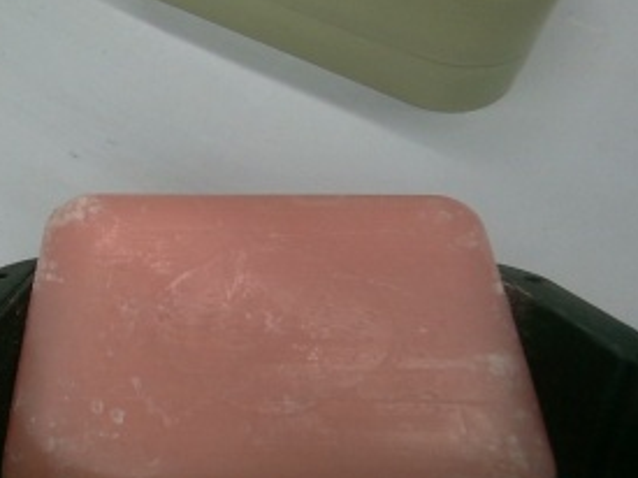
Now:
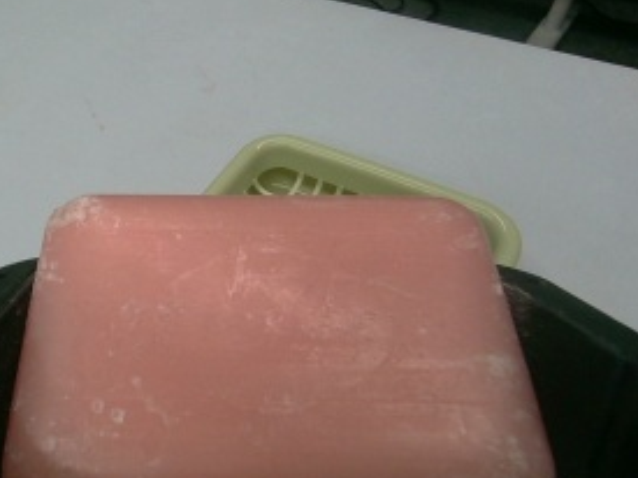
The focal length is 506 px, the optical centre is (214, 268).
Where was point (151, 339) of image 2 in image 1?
moved
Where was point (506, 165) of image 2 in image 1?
out of view
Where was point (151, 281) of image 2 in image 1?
moved
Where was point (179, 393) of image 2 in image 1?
moved
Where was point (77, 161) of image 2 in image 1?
out of view
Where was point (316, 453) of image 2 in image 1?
moved
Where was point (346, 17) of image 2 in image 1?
out of view
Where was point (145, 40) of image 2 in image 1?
out of view
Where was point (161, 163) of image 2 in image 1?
out of view
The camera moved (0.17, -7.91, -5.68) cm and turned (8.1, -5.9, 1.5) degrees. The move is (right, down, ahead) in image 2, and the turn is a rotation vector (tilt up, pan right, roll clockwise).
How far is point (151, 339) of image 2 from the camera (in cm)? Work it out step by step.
Match in image 1: it moved, so can't triangulate
Estimated depth ≈ 7.2 cm
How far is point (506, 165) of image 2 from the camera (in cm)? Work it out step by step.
Match in image 1: out of view, so can't triangulate
Estimated depth ≈ 24.9 cm
